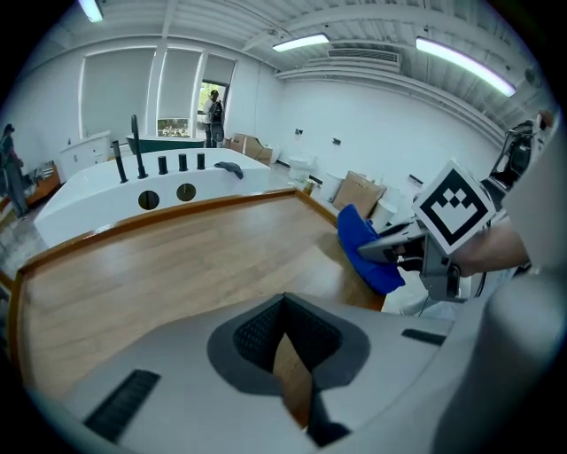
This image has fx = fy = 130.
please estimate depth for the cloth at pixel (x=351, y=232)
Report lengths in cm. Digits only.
21.2
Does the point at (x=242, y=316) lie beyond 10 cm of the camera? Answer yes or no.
No
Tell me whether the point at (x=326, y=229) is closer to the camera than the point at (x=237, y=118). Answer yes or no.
Yes
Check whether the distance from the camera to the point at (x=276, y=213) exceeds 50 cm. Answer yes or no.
No
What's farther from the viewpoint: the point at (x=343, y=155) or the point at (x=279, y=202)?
point at (x=343, y=155)
